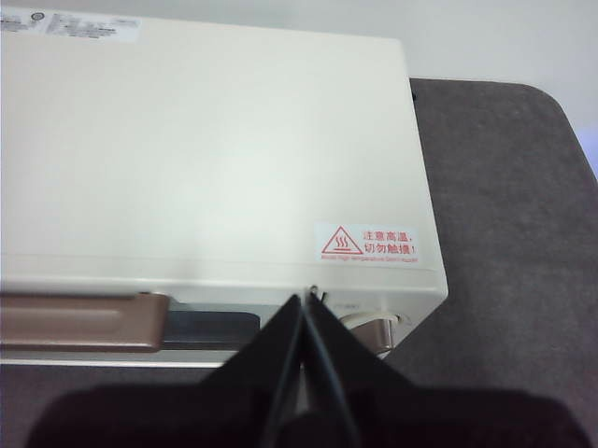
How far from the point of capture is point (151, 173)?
0.754 feet

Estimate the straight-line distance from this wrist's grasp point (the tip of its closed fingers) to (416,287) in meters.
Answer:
0.095

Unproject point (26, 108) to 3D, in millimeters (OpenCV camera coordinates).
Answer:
(-162, -66, 244)

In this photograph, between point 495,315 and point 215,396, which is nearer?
point 215,396

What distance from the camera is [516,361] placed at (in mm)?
406

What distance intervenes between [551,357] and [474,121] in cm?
31.2

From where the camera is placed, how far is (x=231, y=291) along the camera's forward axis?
0.677 ft

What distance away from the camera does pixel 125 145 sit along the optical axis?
23.8cm

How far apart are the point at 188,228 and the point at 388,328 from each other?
12.5cm

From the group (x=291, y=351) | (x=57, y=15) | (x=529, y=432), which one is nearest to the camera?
(x=529, y=432)

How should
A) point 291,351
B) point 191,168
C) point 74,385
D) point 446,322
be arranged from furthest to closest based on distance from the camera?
point 446,322 > point 74,385 > point 191,168 > point 291,351

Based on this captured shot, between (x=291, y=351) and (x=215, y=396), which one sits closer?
(x=215, y=396)

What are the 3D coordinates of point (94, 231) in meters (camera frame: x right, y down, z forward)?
(-0.104, 0.004, 0.209)

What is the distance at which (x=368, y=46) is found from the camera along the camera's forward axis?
1.008ft

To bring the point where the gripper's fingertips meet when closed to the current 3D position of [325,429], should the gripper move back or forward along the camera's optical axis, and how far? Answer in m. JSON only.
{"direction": "back", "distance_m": 0.042}

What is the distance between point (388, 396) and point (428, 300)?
0.560 feet

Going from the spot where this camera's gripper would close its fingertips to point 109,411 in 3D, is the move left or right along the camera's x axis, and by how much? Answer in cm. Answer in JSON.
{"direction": "left", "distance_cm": 2.5}

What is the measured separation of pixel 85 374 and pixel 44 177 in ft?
0.688

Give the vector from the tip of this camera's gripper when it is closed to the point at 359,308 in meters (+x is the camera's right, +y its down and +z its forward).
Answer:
(0.029, 0.021, 0.096)

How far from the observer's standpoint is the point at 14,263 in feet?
0.643

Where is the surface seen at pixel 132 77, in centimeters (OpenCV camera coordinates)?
(-10.9, -9.1, 26.6)

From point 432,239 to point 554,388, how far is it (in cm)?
28.0

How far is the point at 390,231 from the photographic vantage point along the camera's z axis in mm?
225

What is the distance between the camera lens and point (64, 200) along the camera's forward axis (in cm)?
21.6

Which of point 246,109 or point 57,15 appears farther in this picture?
point 57,15

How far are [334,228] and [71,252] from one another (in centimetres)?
12.9

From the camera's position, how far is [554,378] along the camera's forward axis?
15.85 inches
